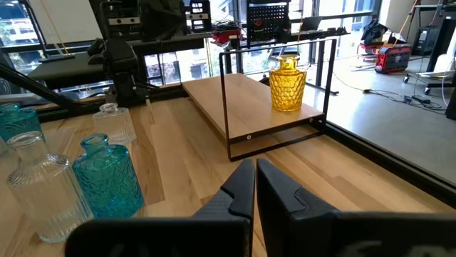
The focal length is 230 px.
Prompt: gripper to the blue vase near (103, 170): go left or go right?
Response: Going by the photo, left.

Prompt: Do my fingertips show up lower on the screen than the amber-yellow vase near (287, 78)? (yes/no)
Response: Yes.

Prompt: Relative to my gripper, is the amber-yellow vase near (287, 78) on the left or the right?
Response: That's right.

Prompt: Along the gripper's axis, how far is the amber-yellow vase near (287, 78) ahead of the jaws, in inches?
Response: The amber-yellow vase near (287, 78): 13.3 inches.

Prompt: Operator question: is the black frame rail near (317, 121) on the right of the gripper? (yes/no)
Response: Yes

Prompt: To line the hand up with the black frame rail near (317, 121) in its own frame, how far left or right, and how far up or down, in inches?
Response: It's 6.3 inches right and 3.7 inches down.

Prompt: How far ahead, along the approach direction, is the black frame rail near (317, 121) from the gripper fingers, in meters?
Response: 0.351 meters in the pointing direction.

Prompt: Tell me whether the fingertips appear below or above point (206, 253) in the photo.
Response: In the photo, the fingertips are above point (206, 253).

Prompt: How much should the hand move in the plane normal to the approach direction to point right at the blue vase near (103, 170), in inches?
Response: The gripper should go 6.3 inches left and 3.2 inches down.

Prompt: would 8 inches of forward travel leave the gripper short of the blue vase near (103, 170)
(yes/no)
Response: No

